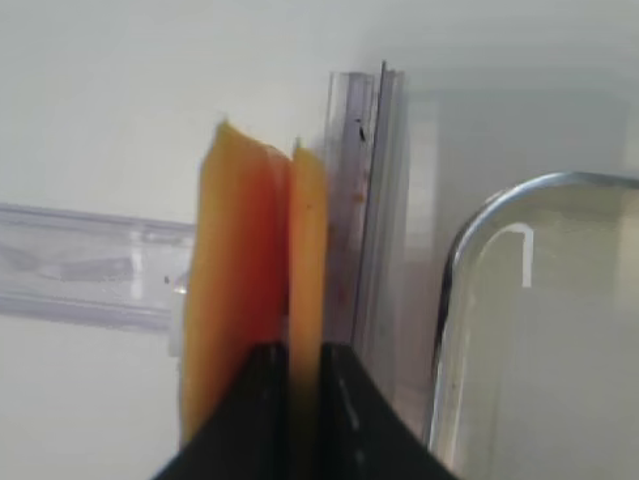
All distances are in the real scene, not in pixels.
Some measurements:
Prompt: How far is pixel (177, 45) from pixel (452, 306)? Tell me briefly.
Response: Somewhere around 11.2 centimetres.

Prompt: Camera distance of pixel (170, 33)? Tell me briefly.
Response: Pixel (170, 33) sits about 18.8 centimetres away.

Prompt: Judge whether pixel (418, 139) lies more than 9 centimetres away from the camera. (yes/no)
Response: Yes

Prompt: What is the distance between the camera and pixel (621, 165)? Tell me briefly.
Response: Estimated at 18.2 centimetres.

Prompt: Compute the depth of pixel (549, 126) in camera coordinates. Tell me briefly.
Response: Depth: 18.2 centimetres.

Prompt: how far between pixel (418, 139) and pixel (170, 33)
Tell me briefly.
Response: roughly 8.0 centimetres

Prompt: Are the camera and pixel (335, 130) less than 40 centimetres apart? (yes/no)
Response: Yes

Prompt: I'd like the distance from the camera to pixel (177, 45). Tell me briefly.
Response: Roughly 18.8 centimetres.

